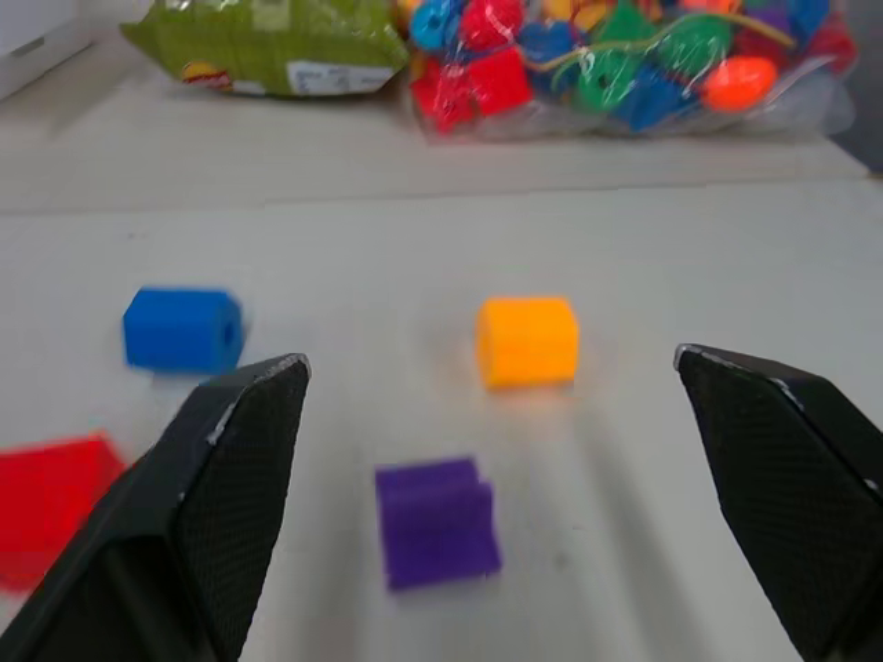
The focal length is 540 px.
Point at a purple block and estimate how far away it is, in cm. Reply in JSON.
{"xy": [438, 520], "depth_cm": 14.3}
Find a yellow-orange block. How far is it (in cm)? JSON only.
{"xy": [527, 341], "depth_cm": 18.2}
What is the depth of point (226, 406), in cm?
7.1
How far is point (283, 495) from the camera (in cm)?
9.1
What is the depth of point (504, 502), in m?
0.156
